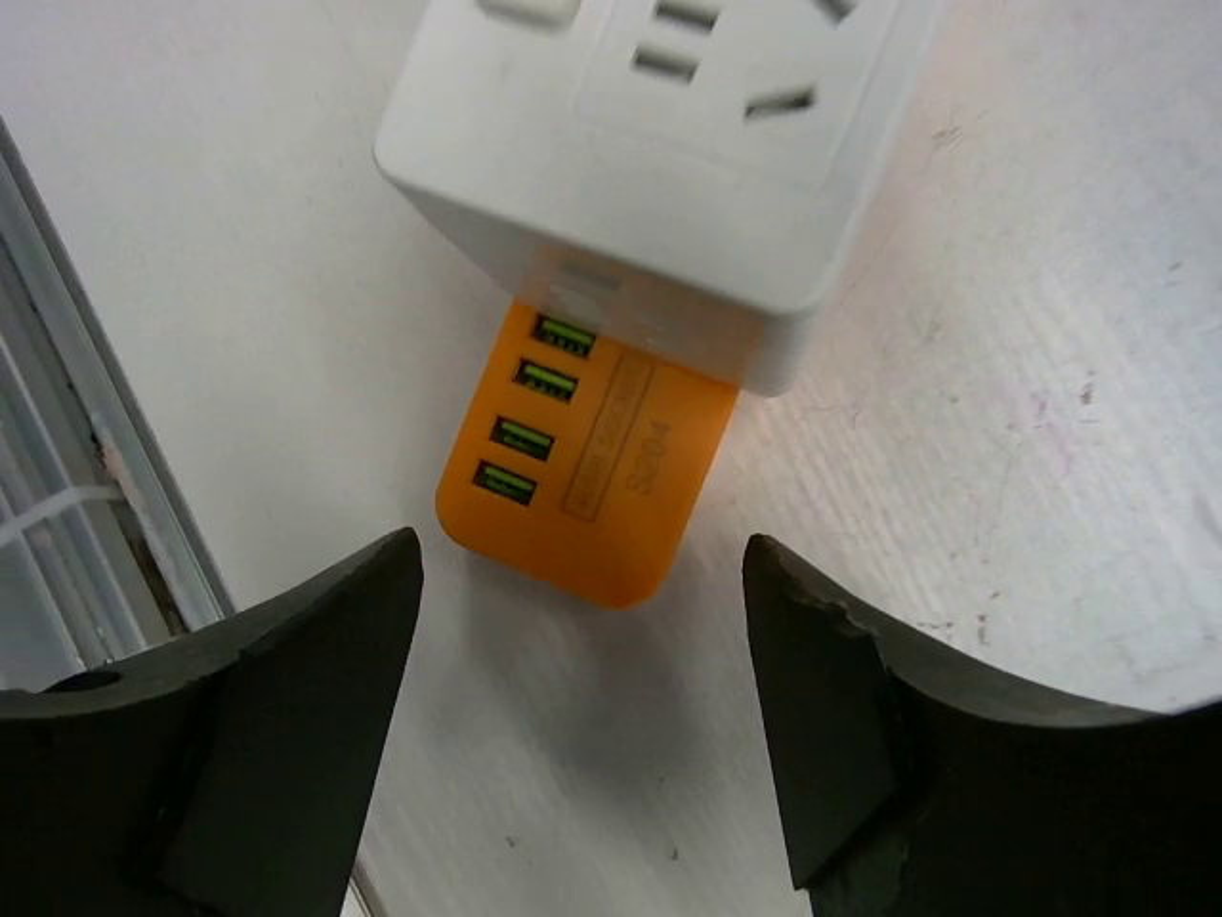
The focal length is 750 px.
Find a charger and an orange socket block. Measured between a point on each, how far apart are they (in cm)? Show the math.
Charger: pixel (655, 167), depth ≈ 8.5 cm
Orange socket block: pixel (583, 453), depth ≈ 14.6 cm
Gap in the image plane ≈ 3.3 cm
Depth gap = 14.6 - 8.5 = 6.1 cm
Straight-line distance = √(gap in the image plane² + depth gap²) = √(3.3² + 6.1²) = 6.9 cm
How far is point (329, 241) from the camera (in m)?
0.186
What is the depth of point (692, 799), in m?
0.172
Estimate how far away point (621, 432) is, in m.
0.146
